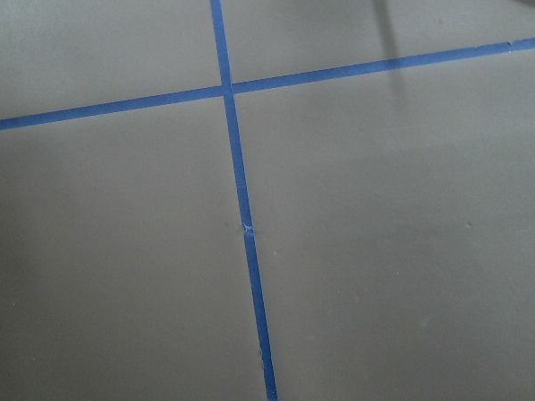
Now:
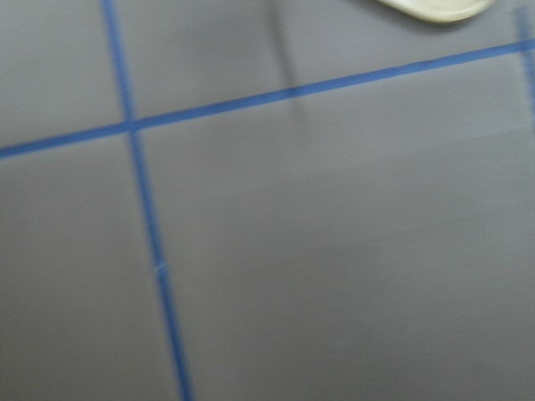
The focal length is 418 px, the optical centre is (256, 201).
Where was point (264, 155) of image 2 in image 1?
[357, 127]
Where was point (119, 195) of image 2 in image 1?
[211, 157]
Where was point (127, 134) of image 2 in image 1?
[222, 97]
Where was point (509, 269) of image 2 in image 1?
out of view
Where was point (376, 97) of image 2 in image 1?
[481, 73]
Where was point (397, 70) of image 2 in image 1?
[506, 46]
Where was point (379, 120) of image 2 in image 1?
[482, 98]
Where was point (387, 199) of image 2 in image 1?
[483, 181]
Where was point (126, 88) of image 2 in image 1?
[225, 51]
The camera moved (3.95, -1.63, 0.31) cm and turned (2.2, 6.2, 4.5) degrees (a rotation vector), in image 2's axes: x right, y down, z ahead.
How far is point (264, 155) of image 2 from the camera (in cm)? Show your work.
Match in image 1: (357, 127)
Lens distortion: small
Corrected for the turn = (357, 127) rotated by (-2.2, -6.2, -4.5) degrees = (304, 139)
Parallax in x = 304 − 264 = 40 px
Pixels from centre = 304 − 256 = 48 px
Depth = (focal length × move right − pixels from centre × move ahead) / parallax = (418 × 3.95 − 48 × 0.31) / 40 = (1651.1 − 14.88) / 40 = 1636.22 / 40 = 40.9 cm
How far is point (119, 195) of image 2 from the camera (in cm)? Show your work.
Match in image 1: (211, 157)
Lens distortion: small
Corrected for the turn = (211, 157) rotated by (-2.2, -6.2, -4.5) degrees = (162, 178)
Parallax in x = 162 − 119 = 43 px
Pixels from centre = 162 − 256 = -94 px
Depth = (focal length × move right − pixels from centre × move ahead) / parallax = (418 × 3.95 − (-94) × 0.31) / 43 = (1651.1 − (-29.14)) / 43 = 1680.24 / 43 = 39.1 cm
